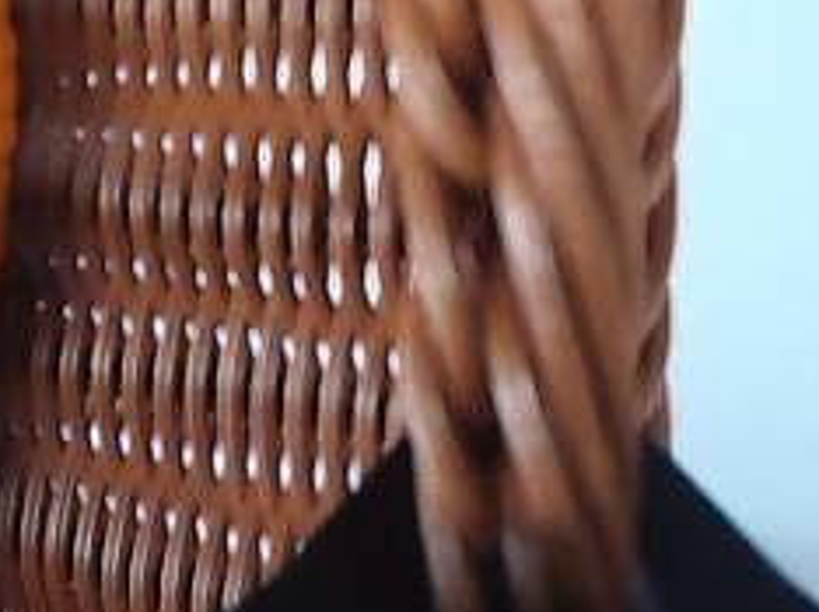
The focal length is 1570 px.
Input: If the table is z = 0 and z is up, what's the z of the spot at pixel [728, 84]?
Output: Approx. 0 millimeters.
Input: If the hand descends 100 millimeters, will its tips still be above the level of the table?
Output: Yes.
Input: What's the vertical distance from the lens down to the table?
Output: Approx. 287 millimeters.
